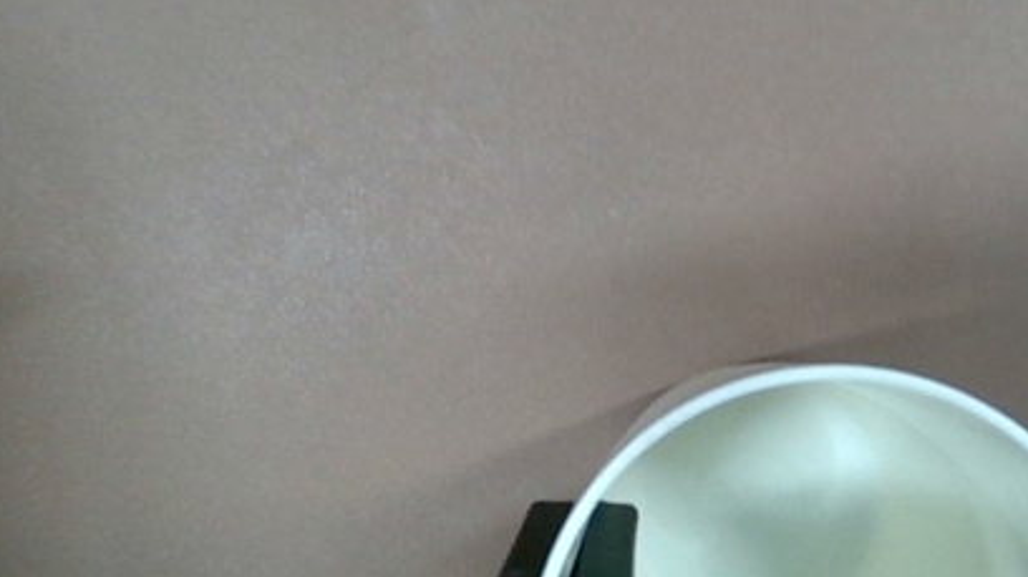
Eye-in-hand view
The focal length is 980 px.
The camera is 20.2 centimetres above the table.
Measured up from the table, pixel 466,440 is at 0.0 centimetres.
